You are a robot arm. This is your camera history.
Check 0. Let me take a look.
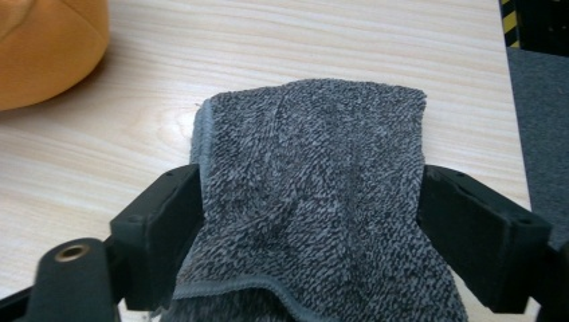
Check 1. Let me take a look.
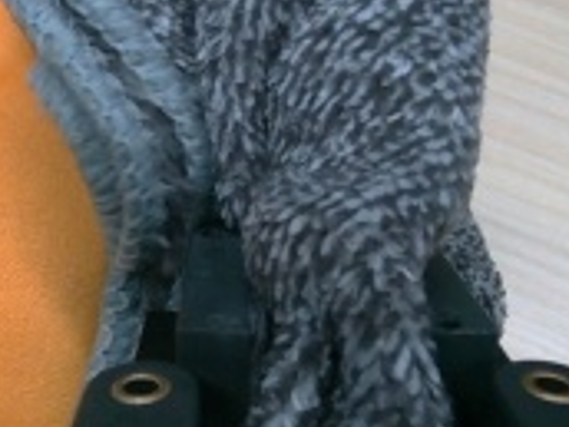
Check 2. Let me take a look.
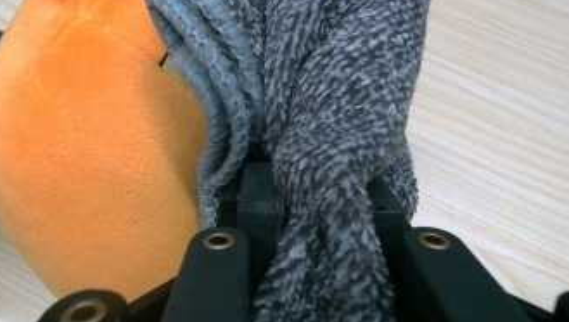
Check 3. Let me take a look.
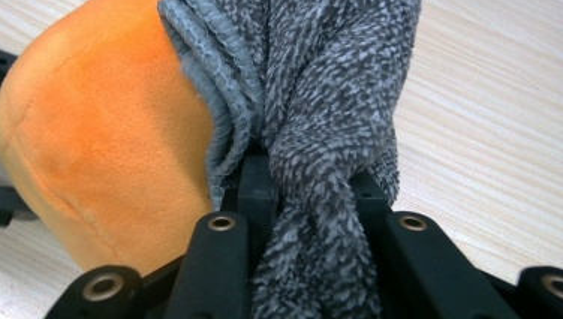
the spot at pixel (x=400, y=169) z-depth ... 22 cm
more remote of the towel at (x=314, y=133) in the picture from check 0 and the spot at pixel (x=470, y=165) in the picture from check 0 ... the spot at pixel (x=470, y=165) in the picture from check 0
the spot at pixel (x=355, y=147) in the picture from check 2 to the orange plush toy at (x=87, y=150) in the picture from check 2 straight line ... 7 cm
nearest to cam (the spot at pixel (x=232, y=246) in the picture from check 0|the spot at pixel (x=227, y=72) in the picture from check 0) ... the spot at pixel (x=232, y=246) in the picture from check 0
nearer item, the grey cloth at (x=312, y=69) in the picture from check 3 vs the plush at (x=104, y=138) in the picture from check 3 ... the grey cloth
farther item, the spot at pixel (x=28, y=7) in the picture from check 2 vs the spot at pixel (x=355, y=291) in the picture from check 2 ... the spot at pixel (x=28, y=7) in the picture from check 2
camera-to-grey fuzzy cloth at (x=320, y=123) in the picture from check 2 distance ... 8 cm
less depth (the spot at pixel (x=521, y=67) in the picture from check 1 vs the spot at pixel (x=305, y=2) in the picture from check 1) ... the spot at pixel (x=305, y=2) in the picture from check 1
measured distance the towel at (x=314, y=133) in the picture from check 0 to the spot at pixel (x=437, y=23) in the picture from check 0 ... 17 cm
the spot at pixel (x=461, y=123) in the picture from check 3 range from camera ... 25 cm
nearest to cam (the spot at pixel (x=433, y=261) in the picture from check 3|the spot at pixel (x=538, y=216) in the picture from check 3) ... the spot at pixel (x=433, y=261) in the picture from check 3
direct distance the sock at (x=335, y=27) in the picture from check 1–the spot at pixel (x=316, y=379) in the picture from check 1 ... 4 cm
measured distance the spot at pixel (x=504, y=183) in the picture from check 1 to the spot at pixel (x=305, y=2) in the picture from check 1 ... 16 cm
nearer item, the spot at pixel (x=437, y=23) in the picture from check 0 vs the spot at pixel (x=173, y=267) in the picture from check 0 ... the spot at pixel (x=173, y=267) in the picture from check 0
